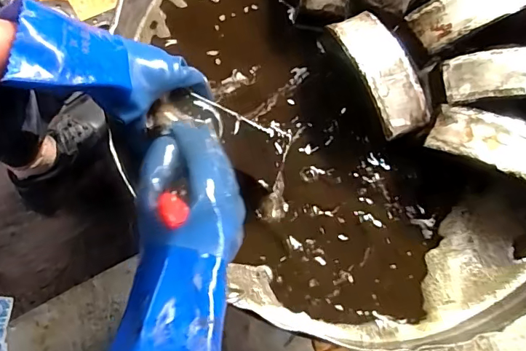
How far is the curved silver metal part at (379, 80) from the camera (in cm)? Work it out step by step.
Edge pixels: (354, 16), (416, 130)
Physical span ≈ 15.4 cm
Span in the image = √((416 - 354)² + (130 - 16)²) = 130 px
Focal length ≈ 450 px
Distance = focal length · physical span / span in the image = 450 · 15.4 / 130 = 53.3 cm
